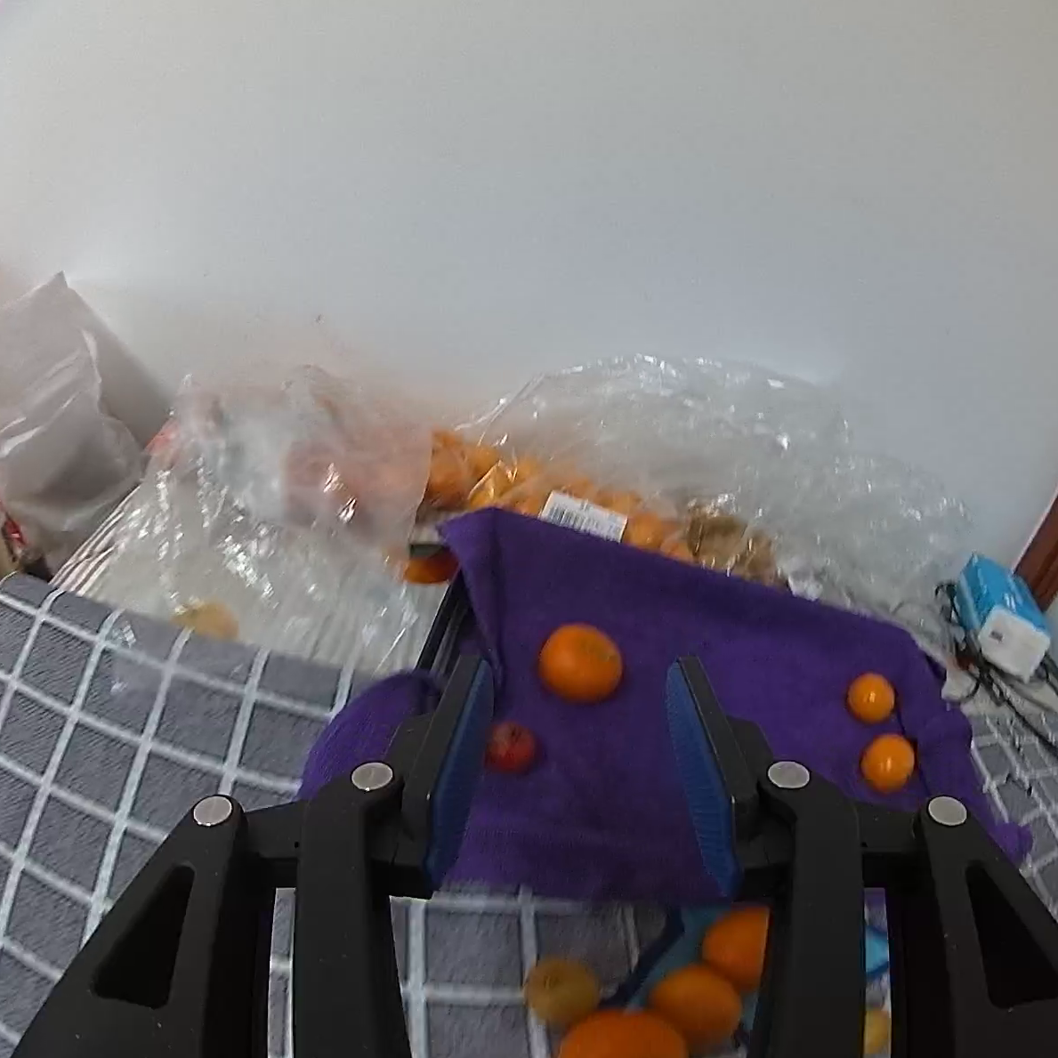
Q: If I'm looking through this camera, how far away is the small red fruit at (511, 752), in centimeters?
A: I'd estimate 21.5 cm.
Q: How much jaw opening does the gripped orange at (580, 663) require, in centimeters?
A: I'd put it at 4.2 cm.
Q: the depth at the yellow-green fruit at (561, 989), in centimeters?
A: The yellow-green fruit at (561, 989) sits about 13.6 cm away.
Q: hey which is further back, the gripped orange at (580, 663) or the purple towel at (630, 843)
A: the gripped orange
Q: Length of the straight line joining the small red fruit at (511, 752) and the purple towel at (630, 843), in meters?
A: Estimated: 0.065 m.
